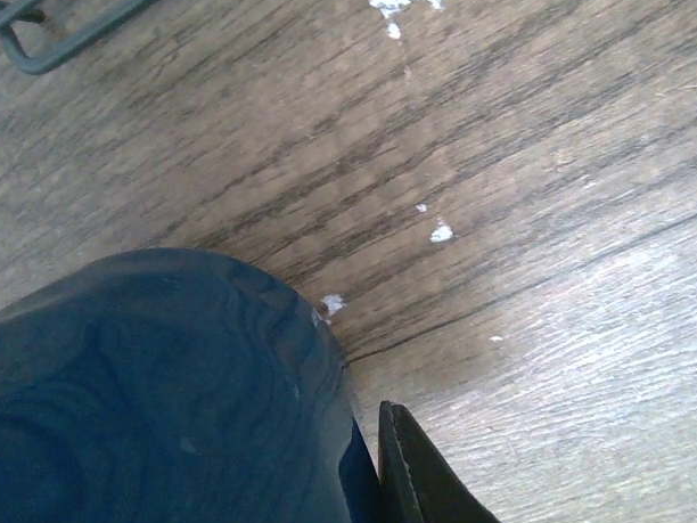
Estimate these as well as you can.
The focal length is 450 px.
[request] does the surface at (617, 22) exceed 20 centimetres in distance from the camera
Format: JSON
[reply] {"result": false}
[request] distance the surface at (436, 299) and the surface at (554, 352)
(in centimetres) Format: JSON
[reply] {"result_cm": 3.2}
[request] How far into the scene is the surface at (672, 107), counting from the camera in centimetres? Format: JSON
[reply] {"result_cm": 9.7}
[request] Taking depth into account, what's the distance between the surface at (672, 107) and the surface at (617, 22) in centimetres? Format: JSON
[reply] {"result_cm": 2.2}
